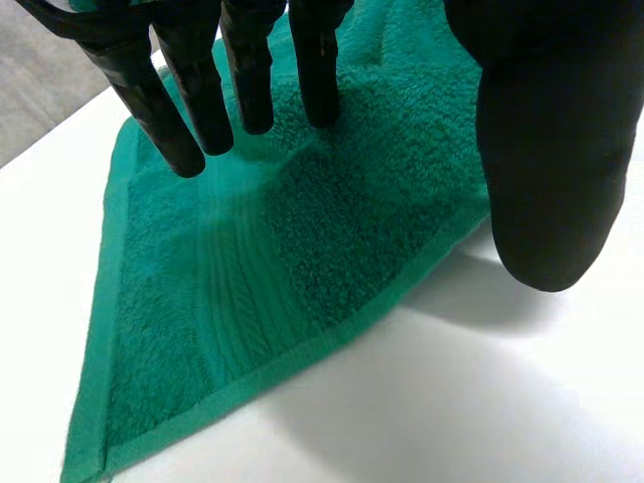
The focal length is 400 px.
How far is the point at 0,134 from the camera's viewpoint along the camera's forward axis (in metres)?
0.510

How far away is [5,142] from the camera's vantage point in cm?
51.5

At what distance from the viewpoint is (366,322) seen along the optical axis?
13.5 cm

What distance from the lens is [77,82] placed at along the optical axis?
55.7 centimetres

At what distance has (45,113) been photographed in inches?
21.22
